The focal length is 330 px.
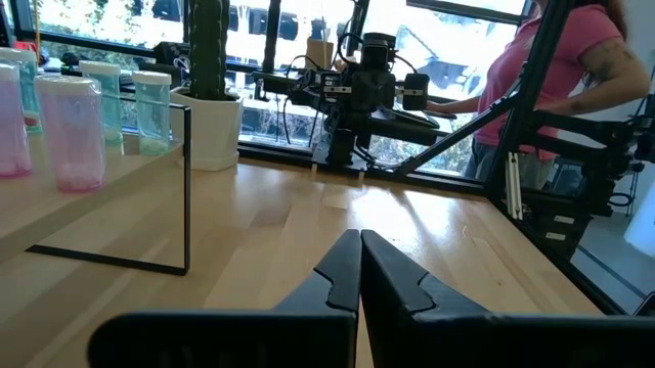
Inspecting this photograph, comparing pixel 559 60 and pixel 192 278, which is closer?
pixel 192 278

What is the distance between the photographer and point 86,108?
0.585 feet

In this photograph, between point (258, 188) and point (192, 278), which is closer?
point (192, 278)

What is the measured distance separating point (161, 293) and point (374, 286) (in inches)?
12.28

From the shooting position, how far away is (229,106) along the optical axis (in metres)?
0.633

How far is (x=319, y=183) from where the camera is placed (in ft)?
2.192

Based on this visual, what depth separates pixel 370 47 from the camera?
584 mm

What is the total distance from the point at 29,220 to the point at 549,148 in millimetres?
890

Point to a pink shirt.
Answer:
(554,71)

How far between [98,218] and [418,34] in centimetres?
322.9

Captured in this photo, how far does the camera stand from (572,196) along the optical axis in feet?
2.531

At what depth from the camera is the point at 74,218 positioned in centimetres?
18.0

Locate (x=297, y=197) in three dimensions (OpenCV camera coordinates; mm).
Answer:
(-58, 19, 582)

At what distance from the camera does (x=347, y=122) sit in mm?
729

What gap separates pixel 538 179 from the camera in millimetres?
804

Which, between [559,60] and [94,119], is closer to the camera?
[94,119]

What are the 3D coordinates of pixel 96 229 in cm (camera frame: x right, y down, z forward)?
(-28.9, 5.3, 40.5)

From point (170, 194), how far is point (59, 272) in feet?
0.673
